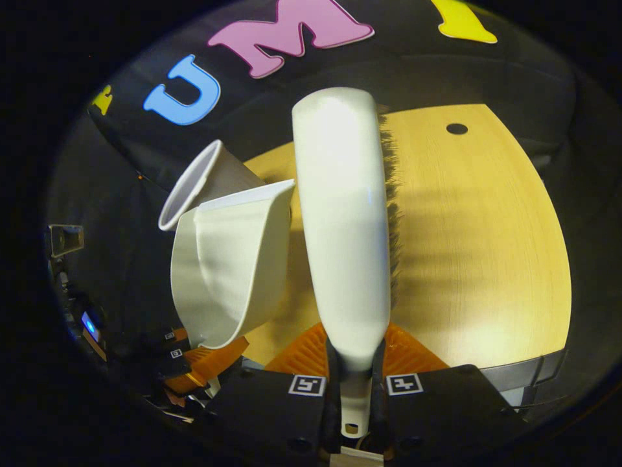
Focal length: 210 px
1. Would you say point (305, 368) sits under 4.2 cm away from the camera?
[a] Yes
[b] No
b
2. Based on this photo, what's the distance between point (404, 388) and point (359, 368)?
[a] 4.5 cm
[b] 11.5 cm
[c] 7.1 cm
a
3. what is distance of point (286, 379) to the camera
[a] 6.1 cm
[b] 3.0 cm
a
4. Is point (359, 368) or point (404, 388) the nearer one?
[a] point (359, 368)
[b] point (404, 388)
b
